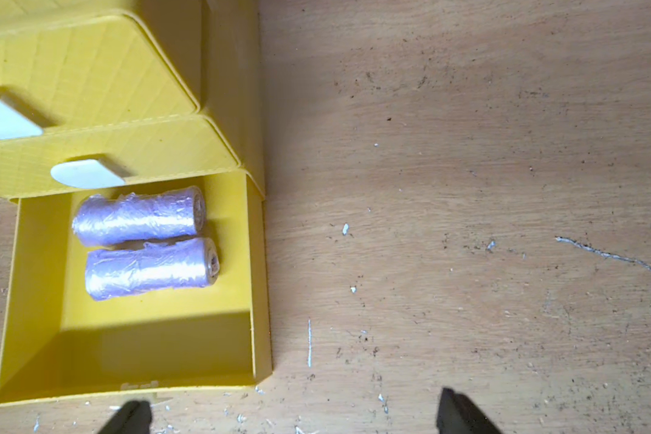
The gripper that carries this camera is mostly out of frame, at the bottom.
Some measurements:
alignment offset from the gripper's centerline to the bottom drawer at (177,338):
Left: 89 mm, then down: 162 mm.
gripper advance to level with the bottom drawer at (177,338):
182 mm.
